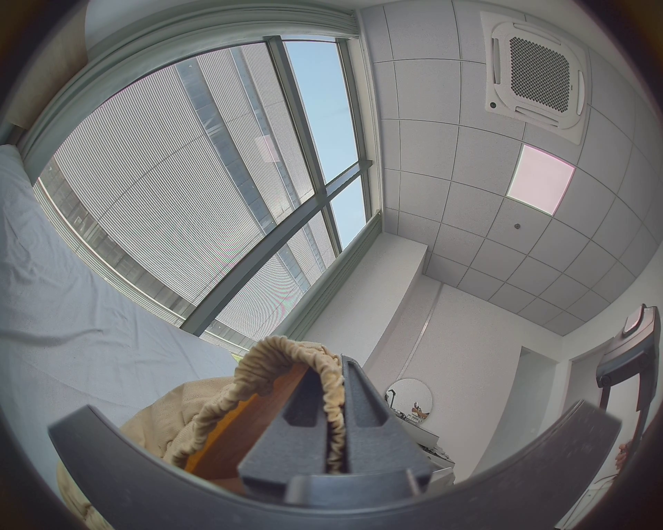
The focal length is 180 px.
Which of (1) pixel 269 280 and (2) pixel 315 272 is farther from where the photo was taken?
(2) pixel 315 272

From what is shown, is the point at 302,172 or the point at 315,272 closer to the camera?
the point at 302,172

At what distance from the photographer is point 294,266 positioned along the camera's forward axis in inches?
69.30

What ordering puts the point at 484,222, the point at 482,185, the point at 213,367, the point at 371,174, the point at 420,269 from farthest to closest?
the point at 420,269 → the point at 371,174 → the point at 484,222 → the point at 482,185 → the point at 213,367

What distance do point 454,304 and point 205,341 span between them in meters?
3.34

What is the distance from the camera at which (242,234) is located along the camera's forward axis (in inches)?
50.03

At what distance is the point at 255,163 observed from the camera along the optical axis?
3.683 ft

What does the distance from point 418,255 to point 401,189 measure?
3.304ft

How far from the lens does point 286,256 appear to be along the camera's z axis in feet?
5.30

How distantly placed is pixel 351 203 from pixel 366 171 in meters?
0.51

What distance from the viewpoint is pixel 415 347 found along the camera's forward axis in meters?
2.36

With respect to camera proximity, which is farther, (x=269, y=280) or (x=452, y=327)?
(x=452, y=327)

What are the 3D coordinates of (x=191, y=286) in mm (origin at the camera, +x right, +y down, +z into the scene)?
(-976, 149, 1051)

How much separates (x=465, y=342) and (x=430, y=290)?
3.459ft

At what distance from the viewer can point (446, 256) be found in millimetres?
2466

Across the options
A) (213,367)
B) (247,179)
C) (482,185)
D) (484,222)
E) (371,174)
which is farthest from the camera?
(371,174)

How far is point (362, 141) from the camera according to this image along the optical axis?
1.97 meters

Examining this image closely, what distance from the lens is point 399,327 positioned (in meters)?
2.61

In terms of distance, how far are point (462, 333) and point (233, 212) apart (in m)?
3.29

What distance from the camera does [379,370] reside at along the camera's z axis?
89.91 inches

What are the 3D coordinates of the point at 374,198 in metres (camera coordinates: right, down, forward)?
(0.652, -0.998, 2.543)

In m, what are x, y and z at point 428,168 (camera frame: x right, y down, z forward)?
(1.099, -1.095, 1.729)

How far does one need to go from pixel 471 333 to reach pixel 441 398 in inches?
42.95
